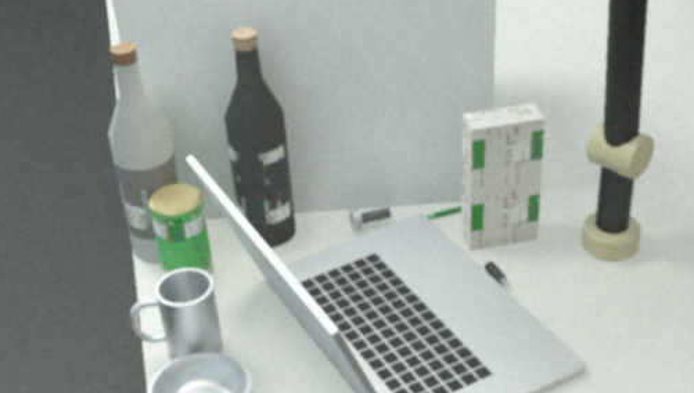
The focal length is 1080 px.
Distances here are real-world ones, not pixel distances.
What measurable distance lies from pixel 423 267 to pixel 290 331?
0.194 m

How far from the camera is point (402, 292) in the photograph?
133.2 centimetres

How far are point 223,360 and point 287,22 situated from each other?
423 mm

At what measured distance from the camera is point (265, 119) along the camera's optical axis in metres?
1.337

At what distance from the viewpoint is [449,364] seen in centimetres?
122.4

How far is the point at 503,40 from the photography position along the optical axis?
1.898m

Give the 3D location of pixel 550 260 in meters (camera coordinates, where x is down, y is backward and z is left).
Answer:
(0.083, -1.388, -0.263)

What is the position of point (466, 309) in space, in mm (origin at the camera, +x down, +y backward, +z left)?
(137, -1302, -144)

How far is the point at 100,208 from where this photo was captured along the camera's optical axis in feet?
9.261

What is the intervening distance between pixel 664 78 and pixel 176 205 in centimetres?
87.2

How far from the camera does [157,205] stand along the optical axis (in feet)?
4.349

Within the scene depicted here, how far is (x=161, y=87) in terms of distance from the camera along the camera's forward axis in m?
1.382

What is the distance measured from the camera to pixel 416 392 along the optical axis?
3.908 ft

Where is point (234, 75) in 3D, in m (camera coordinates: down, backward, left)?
(-0.155, -1.377, 0.144)

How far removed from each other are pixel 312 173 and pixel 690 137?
22.84 inches

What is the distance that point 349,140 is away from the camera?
144.0 centimetres
